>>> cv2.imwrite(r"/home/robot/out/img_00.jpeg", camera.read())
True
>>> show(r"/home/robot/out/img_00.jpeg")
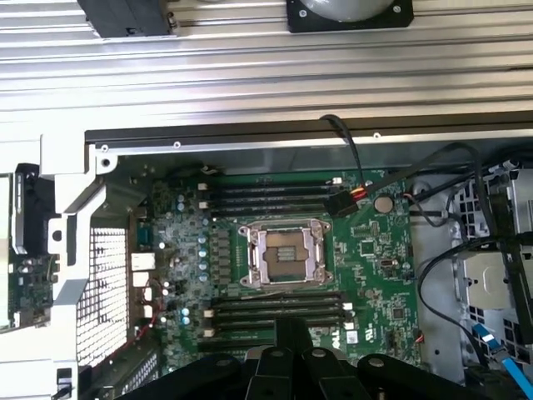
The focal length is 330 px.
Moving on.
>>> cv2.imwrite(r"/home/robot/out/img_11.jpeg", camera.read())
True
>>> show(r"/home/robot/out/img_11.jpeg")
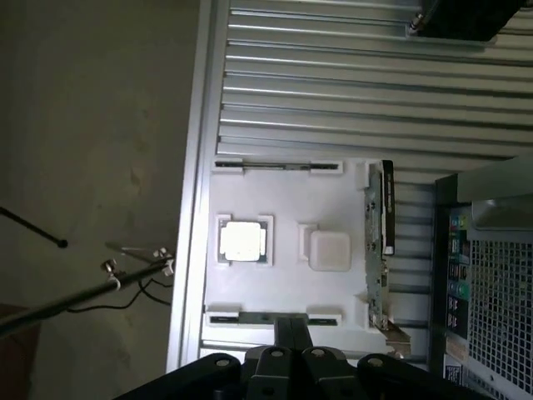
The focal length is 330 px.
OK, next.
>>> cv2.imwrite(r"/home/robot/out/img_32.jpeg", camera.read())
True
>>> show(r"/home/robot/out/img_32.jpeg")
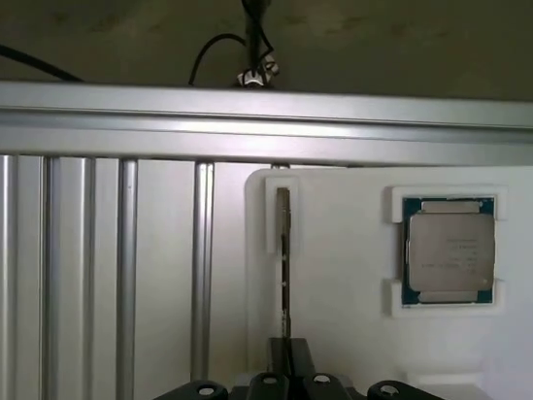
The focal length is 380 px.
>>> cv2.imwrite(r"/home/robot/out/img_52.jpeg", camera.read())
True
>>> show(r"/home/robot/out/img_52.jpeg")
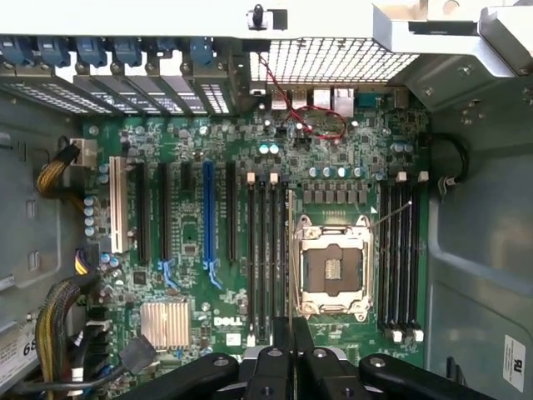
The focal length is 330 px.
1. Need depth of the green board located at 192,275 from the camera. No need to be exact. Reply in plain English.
It's 310 mm away.
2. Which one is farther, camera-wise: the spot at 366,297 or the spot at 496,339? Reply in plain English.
The spot at 366,297.
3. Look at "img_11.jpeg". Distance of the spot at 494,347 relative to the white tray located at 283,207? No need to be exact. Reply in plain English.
234 mm
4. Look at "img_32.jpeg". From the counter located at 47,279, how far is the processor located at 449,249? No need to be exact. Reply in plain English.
roughly 205 mm
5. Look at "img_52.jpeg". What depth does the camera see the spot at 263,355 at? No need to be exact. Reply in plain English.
Looks like 108 mm.
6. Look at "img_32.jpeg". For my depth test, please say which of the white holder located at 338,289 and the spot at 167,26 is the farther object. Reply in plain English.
The spot at 167,26 sits farther back.
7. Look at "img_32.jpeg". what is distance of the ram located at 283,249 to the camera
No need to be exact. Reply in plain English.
It's 172 mm away.
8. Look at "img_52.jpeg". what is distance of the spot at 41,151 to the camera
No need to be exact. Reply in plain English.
I'd say 253 mm.
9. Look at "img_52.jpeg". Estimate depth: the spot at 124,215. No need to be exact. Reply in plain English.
Roughly 296 mm from the viewpoint.
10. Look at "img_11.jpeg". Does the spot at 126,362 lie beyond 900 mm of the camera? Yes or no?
Yes
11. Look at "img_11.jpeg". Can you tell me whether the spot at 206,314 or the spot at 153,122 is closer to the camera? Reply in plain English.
the spot at 206,314
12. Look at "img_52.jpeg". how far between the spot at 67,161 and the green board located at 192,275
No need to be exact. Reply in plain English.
About 144 mm apart.
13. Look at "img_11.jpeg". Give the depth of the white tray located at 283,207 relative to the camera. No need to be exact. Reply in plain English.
377 mm, roughly.
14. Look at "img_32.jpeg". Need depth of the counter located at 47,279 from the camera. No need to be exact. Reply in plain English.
Around 197 mm.
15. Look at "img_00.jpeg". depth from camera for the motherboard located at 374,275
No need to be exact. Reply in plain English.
It's roughly 366 mm from the lens.
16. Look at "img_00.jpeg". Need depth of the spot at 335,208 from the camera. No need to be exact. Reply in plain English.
Somewhere near 236 mm.
